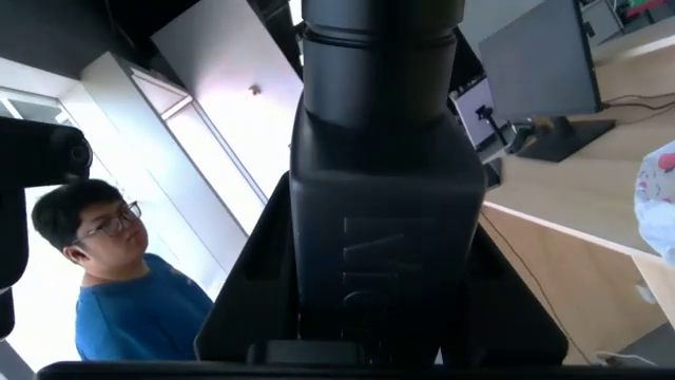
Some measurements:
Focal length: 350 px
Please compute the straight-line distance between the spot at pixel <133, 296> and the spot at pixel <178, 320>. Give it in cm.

Roughly 18.2 cm in a straight line.

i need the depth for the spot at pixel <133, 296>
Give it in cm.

123.5 cm or so.

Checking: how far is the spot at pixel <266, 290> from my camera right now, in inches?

It's about 3.0 in away.

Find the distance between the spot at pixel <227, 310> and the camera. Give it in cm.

It's 7.2 cm away.

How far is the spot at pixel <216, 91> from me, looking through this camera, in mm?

Maybe 4638 mm.

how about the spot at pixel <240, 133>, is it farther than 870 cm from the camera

No.

